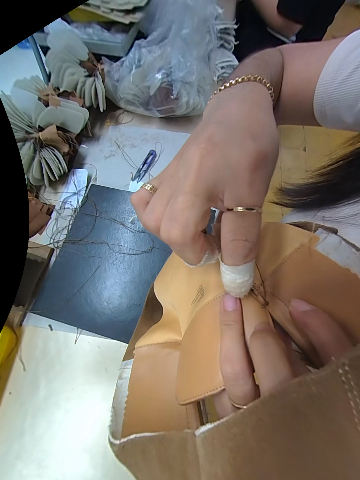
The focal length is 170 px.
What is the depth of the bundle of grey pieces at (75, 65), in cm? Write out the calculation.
Edges: (50, 32), (102, 112)
Physical size ≈ 23.8 cm
Apparent size = √((102 − 50)² + (112 − 32)²) = 95 px
Distance = focal length × physical size / apparent size = 170 × 23.8 / 95 = 42.6 cm
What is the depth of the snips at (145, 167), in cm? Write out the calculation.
Edges: (155, 150), (135, 181)
Physical size ≈ 9.4 cm
Apparent size = √((155 − 135)² + (181 − 150)²) = 37 px
Distance = focal length × physical size / apparent size = 170 × 9.4 / 37 = 43.2 cm
